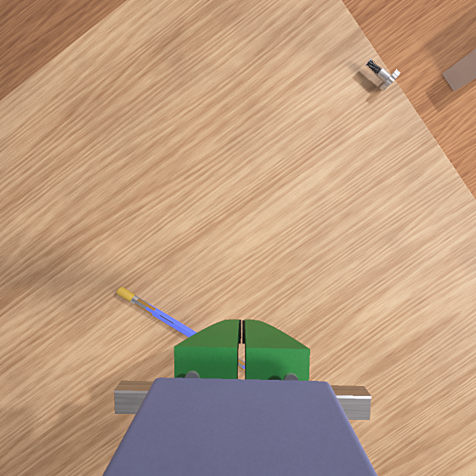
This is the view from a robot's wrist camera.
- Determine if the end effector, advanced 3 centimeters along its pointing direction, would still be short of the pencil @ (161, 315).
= yes
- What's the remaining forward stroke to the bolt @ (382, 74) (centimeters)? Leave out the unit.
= 5.5
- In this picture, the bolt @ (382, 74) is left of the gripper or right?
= right
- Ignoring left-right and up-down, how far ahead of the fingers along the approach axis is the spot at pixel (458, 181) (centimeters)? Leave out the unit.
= 6.4
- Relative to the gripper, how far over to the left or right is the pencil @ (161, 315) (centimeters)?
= left by 6.6
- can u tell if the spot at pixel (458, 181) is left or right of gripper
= right
